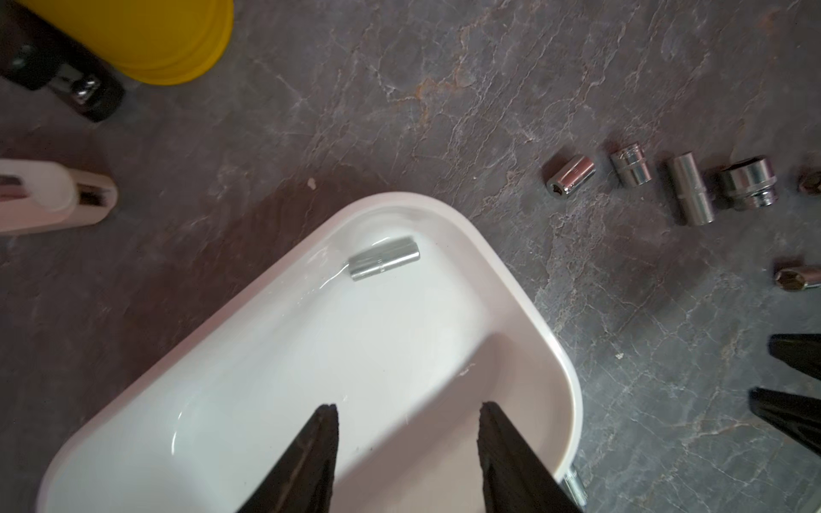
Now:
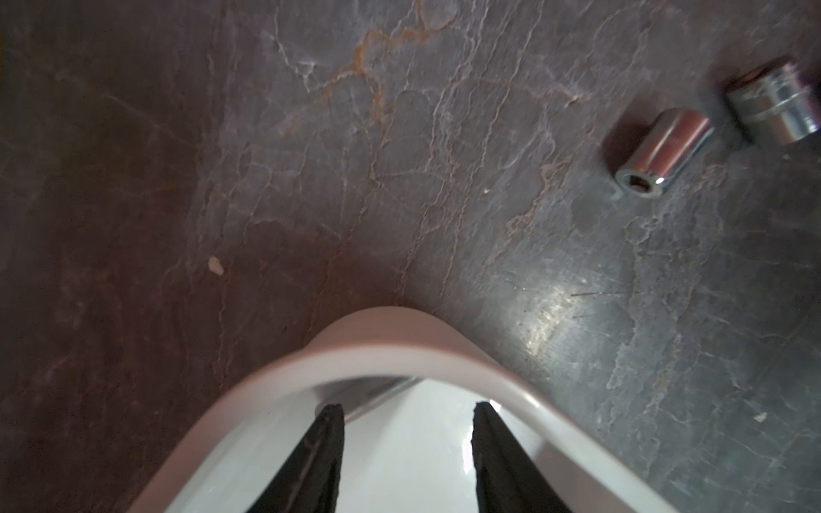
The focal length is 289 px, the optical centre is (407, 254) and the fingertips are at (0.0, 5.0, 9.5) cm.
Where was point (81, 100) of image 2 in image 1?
[263, 75]
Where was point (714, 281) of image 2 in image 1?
[598, 261]
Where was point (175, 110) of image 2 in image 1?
[313, 93]
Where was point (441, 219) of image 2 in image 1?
[446, 187]
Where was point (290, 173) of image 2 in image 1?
[368, 142]
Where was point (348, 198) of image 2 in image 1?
[396, 163]
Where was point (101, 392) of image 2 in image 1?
[220, 243]
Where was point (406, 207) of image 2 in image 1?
[428, 176]
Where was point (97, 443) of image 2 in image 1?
[206, 276]
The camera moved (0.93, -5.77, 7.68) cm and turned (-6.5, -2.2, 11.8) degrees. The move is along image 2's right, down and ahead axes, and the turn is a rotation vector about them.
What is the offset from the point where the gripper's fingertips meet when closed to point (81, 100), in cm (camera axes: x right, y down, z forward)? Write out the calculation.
In image 1: (263, 75)
Lens distortion: small
With the camera's turn undone = (263, 75) rotated by (6.5, 2.2, -11.8) degrees = (228, 66)
Disparity in x = 228 − 81 = 147 px
Pixels from centre = 228 − 407 = -179 px
Depth = (focal length × move right − pixels from centre × move ahead) ÷ disparity = (289 × 0.93 − (-179) × 7.68) ÷ 147 = (268.77 − (-1374.72)) ÷ 147 = 1643.49 ÷ 147 = 11.2 cm
Right of the camera ≈ -12.7 cm
Down from the camera ≈ -5.6 cm
Offset = (right, down, depth) − fingertips = (-12.7, -5.6, 11.2) − (0.0, 5.0, 9.5) = (-12.7, -10.6, 1.7) cm
Is that point where the fingertips would close? no
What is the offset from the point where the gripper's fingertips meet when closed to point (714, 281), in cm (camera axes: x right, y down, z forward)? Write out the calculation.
In image 1: (598, 261)
Lens distortion: small
With the camera's turn undone = (598, 261) rotated by (6.5, 2.2, -11.8) degrees = (611, 186)
Disparity in x = 611 − 714 = -103 px
Pixels from centre = 611 − 407 = 204 px
Depth = (focal length × move right − pixels from centre × move ahead) ÷ disparity = (289 × 0.93 − 204 × 7.68) ÷ (-103) = (268.77 − 1566.72) ÷ (-103) = -1297.95 ÷ (-103) = 12.6 cm
Right of the camera = (x − centre x) × depth ÷ focal length = (714 − 407) × 12.6 ÷ 289 = 13.4 cm
Down from the camera = (y − centre y) × depth ÷ focal length = (281 − 254) × 12.6 ÷ 289 = 1.2 cm
Offset = (right, down, depth) − fingertips = (13.4, 1.2, 12.6) − (0.0, 5.0, 9.5) = (13.4, -3.8, 3.1) cm
Is that point where the fingertips would close? no
